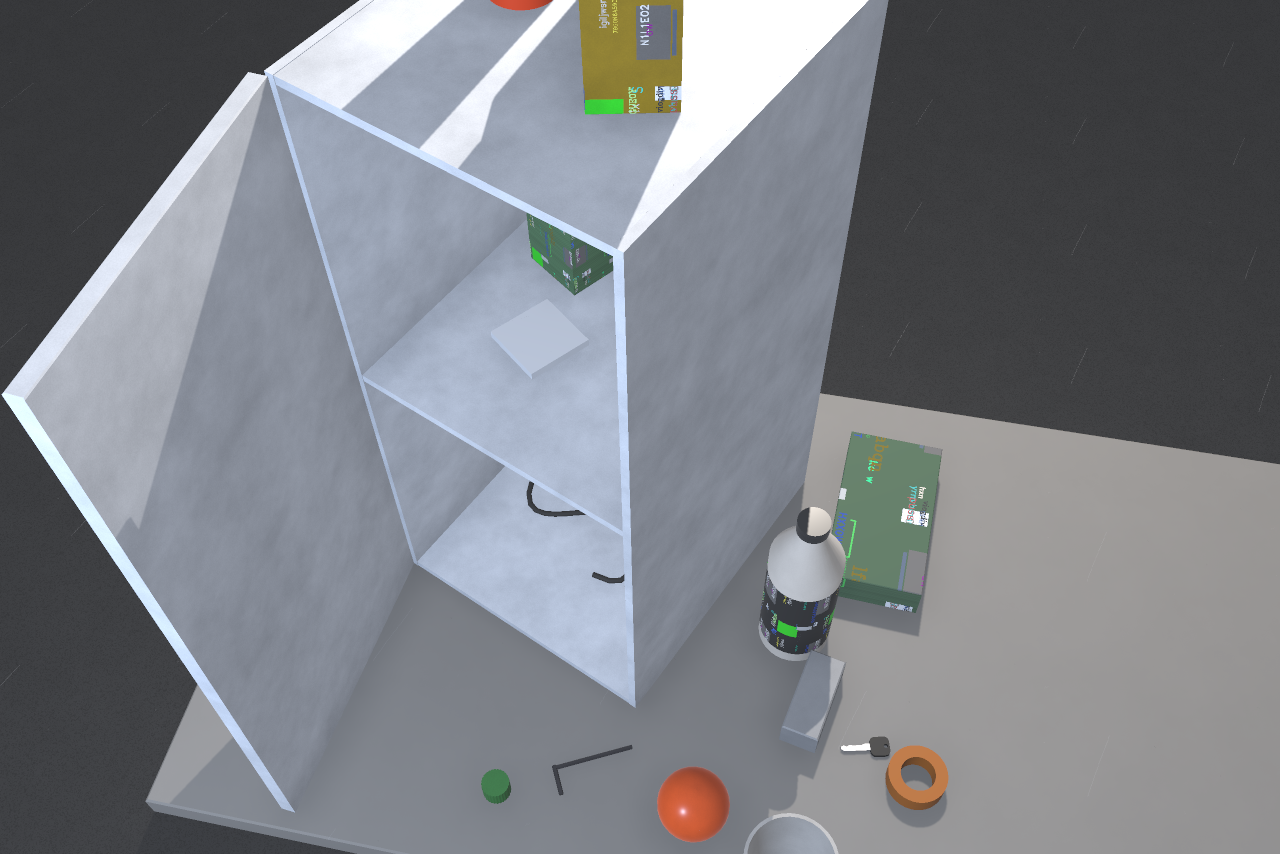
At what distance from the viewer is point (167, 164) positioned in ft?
9.274

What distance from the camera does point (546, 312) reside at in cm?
109.3

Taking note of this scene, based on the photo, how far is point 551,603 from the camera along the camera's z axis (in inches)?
50.46

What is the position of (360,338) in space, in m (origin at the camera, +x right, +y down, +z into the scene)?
(-0.228, -0.072, 1.035)

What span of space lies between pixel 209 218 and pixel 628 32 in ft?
0.931

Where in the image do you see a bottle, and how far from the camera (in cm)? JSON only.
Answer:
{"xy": [801, 587], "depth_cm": 113.6}

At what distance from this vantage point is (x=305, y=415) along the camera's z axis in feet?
3.235

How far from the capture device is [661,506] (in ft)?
3.265

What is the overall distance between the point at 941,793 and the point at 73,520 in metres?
1.719

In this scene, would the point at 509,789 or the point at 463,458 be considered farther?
the point at 463,458

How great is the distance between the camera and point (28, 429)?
687 millimetres

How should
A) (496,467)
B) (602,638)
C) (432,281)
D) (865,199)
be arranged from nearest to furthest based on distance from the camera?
(432,281), (602,638), (496,467), (865,199)

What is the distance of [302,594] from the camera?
106.1 cm

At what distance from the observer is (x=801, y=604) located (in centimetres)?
115.7

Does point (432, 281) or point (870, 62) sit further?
point (432, 281)

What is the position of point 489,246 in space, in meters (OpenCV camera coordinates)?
(-0.135, -0.162, 1.137)

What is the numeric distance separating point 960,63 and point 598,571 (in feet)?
7.030

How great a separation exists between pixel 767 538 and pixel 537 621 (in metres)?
0.257

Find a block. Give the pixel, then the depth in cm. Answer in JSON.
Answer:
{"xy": [812, 701], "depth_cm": 119.1}
